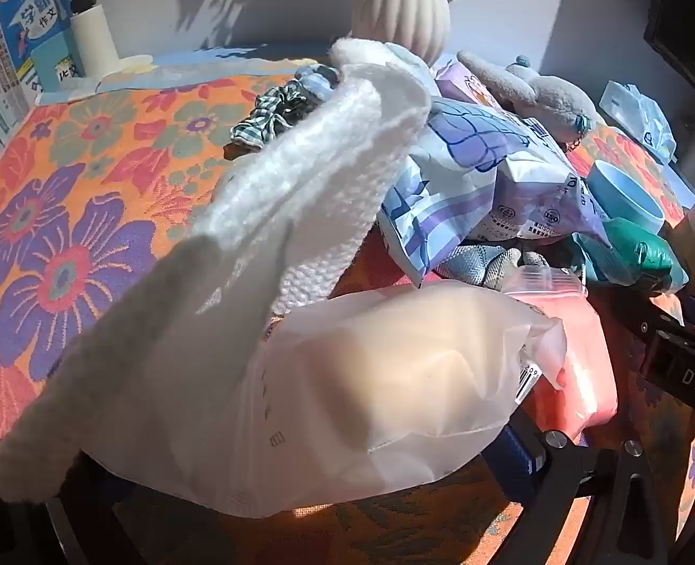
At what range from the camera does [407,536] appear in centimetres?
8.2

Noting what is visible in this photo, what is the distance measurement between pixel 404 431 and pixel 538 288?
0.094m

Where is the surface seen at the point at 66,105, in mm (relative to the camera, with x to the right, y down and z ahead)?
(-272, -176, 192)

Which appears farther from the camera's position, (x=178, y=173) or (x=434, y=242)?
(x=178, y=173)

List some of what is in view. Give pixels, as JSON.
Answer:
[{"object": "pale translucent plastic packet", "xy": [397, 371]}]

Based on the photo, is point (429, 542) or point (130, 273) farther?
point (130, 273)

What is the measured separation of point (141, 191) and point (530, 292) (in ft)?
0.662

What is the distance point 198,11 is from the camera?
271 mm

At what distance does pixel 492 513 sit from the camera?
0.086 meters

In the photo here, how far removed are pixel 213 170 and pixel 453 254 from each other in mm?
135

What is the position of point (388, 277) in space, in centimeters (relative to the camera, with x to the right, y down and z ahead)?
(1.7, -0.2, 13.5)

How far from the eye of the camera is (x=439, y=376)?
7.1 centimetres

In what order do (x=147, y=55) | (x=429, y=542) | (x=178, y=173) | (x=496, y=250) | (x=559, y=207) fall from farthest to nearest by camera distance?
(x=147, y=55), (x=178, y=173), (x=496, y=250), (x=559, y=207), (x=429, y=542)

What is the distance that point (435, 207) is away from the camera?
10.3 cm

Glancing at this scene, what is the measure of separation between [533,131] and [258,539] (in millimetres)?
205

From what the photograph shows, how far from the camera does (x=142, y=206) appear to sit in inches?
5.74

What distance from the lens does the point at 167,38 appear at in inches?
11.51

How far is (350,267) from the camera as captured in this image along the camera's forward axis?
136mm
